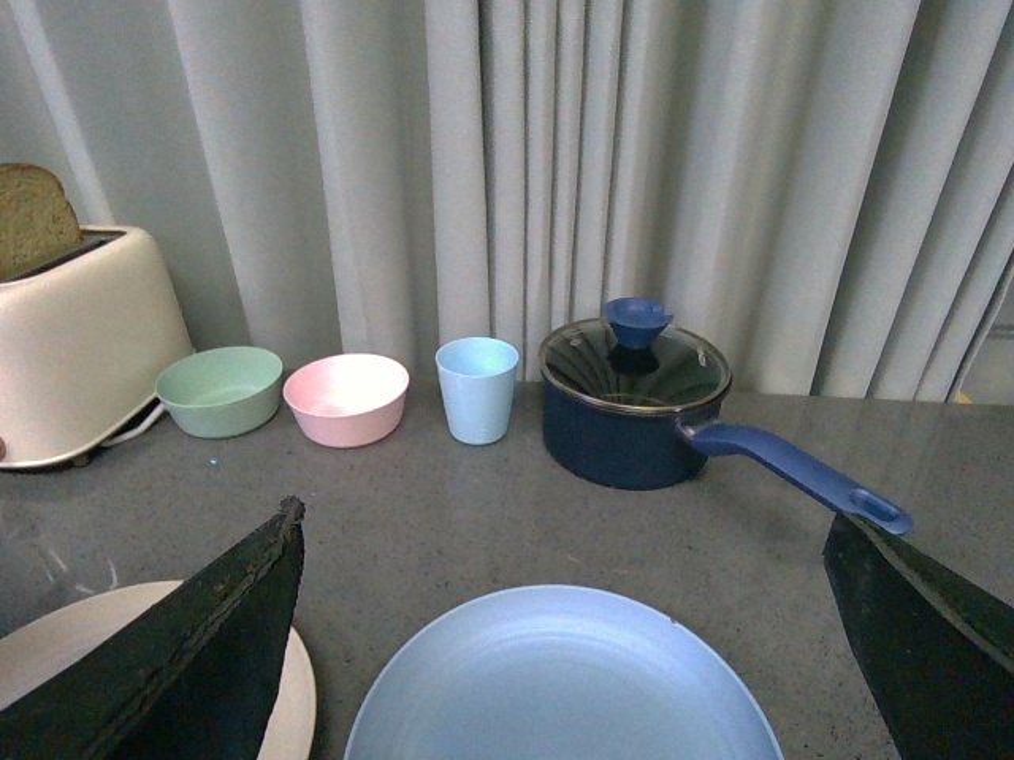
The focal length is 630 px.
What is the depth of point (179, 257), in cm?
67.1
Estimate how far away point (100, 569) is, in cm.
45.7
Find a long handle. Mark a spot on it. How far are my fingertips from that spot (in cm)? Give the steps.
Where the fingertips would meet: pixel (557, 529), depth: about 10.0 cm
Long handle: pixel (720, 439), depth: about 46.8 cm
Ahead = object depth - fingertip depth = 46.8 - 10.0 = 36.8 cm
Right of the fingertips: about 15.0 cm
Down from the fingertips: about 1.6 cm
Total distance = sqrt(ahead^2 + right^2 + down^2) = sqrt(36.8^2 + 15.0^2 + 1.6^2) = 39.8 cm
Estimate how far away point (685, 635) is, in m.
0.383
